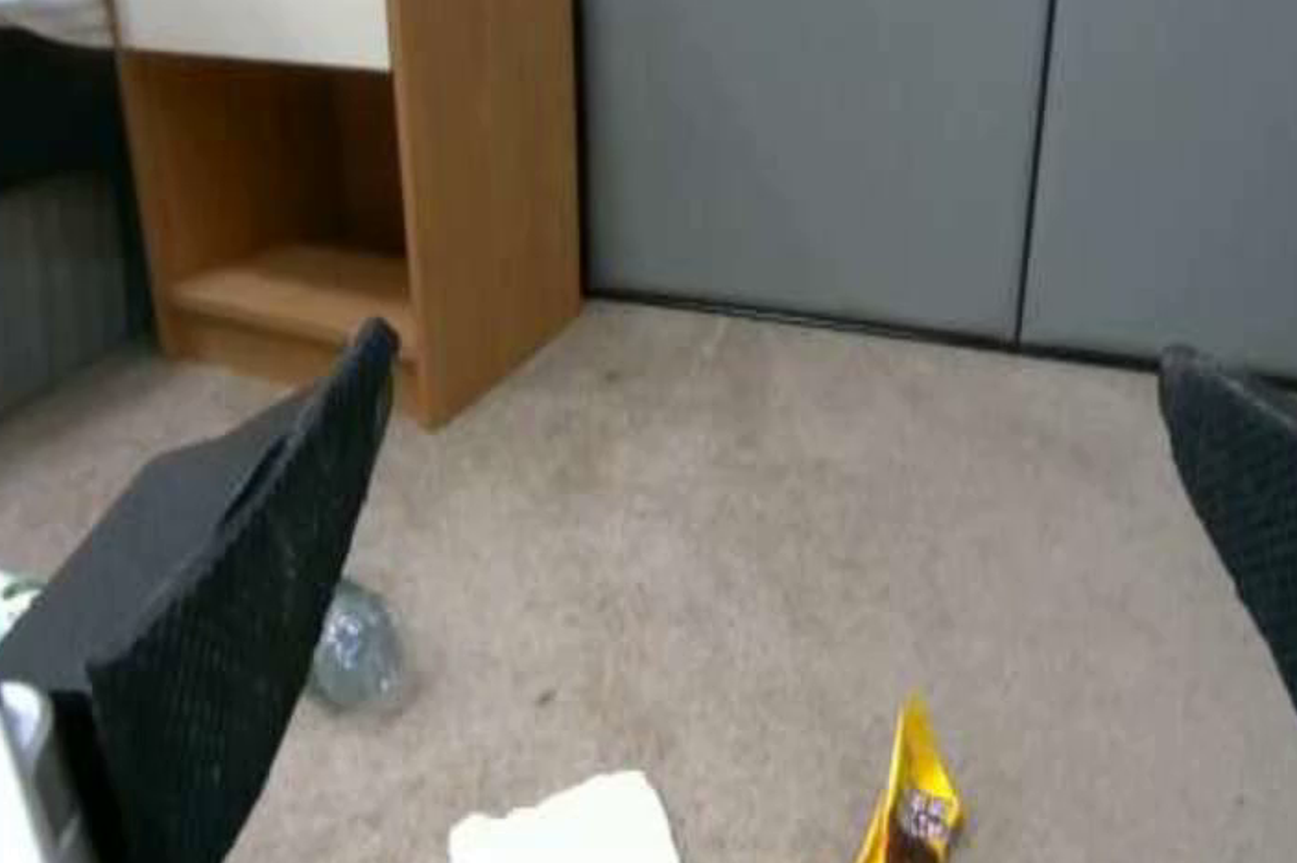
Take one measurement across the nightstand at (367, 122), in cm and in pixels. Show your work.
True span ~ 48.6 cm
Opposite edges: (128, 130), (572, 116)
Apparent span = sqrt((572 - 128)**2 + (130 - 116)**2) = 444 px
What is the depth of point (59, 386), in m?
1.006
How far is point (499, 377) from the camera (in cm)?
102.2
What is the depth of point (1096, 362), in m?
1.085
